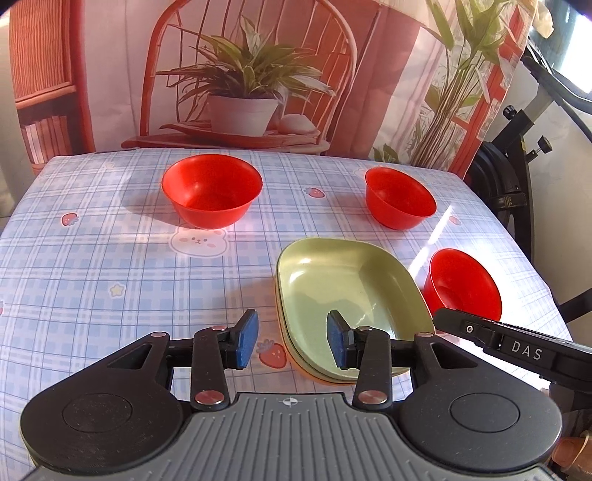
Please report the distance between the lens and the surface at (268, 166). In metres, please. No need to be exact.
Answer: I'd estimate 0.44 m.
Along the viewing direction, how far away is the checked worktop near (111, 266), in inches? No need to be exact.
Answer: Depth: 10 in.
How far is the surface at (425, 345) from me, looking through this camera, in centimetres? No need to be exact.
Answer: Depth: 8 cm.
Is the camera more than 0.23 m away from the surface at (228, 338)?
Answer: No.
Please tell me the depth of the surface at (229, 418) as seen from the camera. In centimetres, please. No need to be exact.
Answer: Roughly 5 cm from the viewpoint.
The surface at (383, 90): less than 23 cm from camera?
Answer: No.
